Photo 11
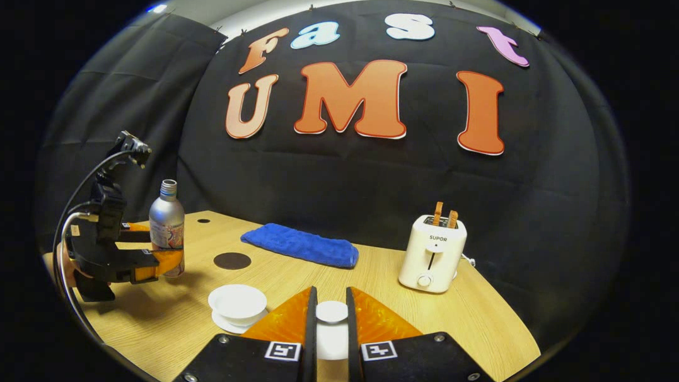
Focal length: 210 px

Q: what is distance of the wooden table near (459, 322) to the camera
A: Somewhere near 22.9 cm.
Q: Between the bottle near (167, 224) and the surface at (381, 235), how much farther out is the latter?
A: The gap is 38.5 cm.
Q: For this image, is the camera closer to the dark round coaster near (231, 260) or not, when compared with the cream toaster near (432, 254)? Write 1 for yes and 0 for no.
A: 0
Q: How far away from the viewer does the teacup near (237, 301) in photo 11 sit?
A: About 21.2 cm from the camera.
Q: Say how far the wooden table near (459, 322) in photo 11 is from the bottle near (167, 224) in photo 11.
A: Somewhere around 50.6 cm.
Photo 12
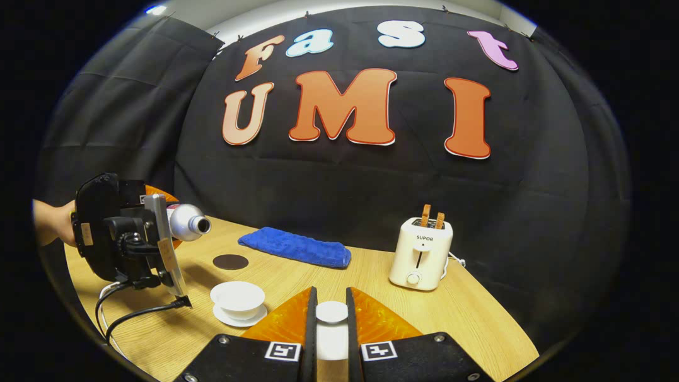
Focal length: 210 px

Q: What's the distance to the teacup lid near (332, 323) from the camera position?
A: 9.6 cm.
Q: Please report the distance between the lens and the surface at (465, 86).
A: About 43.9 cm.
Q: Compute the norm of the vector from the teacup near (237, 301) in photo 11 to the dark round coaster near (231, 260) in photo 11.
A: 24.3 cm
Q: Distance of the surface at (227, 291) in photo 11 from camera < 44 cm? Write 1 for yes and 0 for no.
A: 1
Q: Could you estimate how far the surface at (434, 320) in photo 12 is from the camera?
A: The camera is 25.2 cm from the surface at (434, 320) in photo 12.
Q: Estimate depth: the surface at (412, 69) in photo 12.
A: 50.6 cm or so.
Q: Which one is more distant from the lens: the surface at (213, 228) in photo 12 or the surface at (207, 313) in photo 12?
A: I'd go with the surface at (213, 228) in photo 12.
